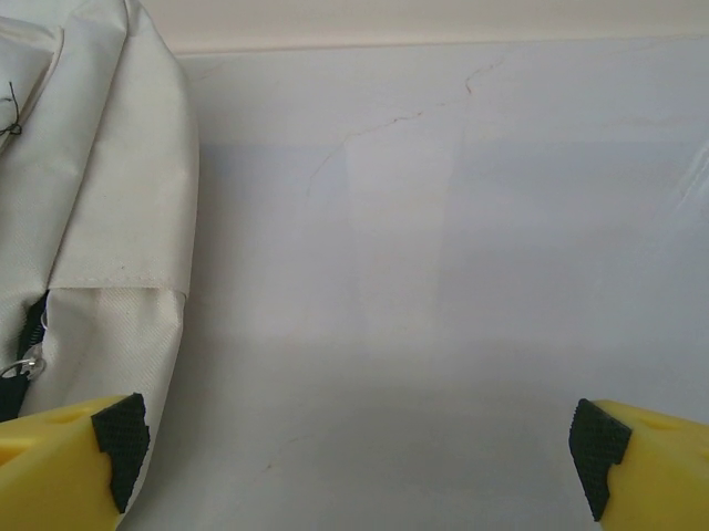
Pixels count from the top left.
Query: From where this photo was taken, how far away is the spot at x=254, y=222 (centimetres)? No need to be exact. Just the number.
Result: 24
Query: Give me the direct distance from the spot at x=520, y=283 to the spot at x=496, y=481. Use centimetres. No need to be exact. Just the number.
Result: 9
Query: Estimate how far from the lens the spot at x=232, y=350 is. Use centimetres. No need to be exact. Just the number.
Result: 19
Query: Which is farther from the spot the photo was taken from, the spot at x=496, y=481 or the spot at x=555, y=362?
Result: spot at x=555, y=362
Query: Compute the norm of the vector from the spot at x=665, y=279 to the spot at x=548, y=156. Use centimetres. No need to be exact. Just the number.
Result: 10
